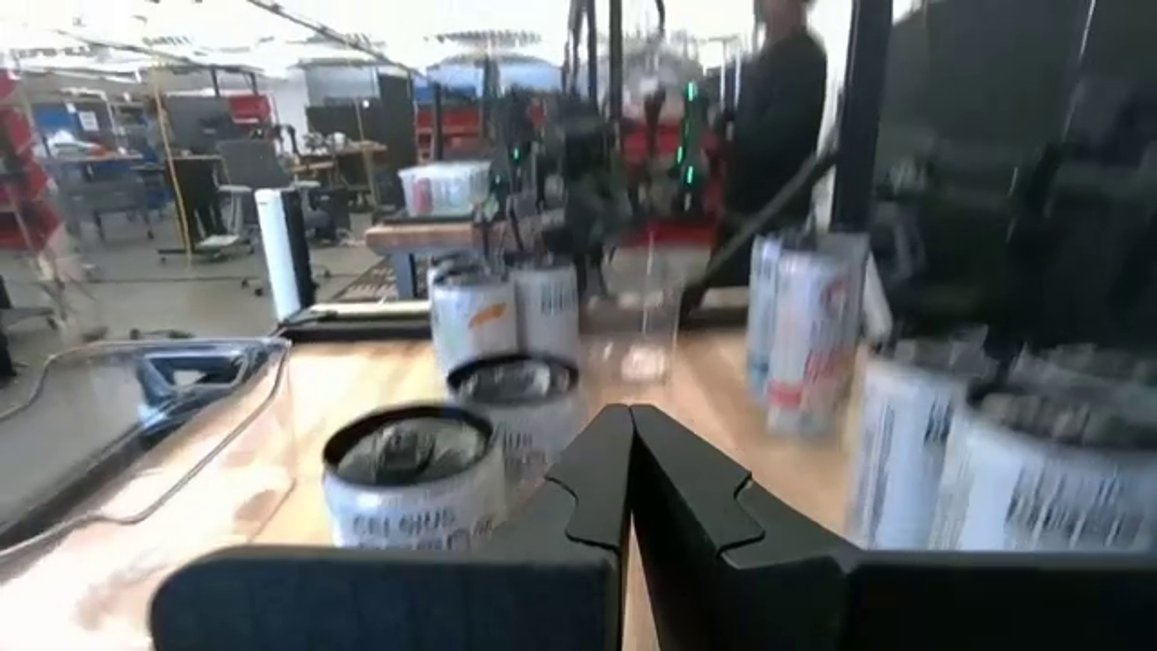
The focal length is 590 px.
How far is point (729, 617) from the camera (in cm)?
5.7
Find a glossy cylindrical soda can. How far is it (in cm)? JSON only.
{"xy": [765, 250], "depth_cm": 50.9}
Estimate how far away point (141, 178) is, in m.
4.003
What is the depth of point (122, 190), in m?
3.927
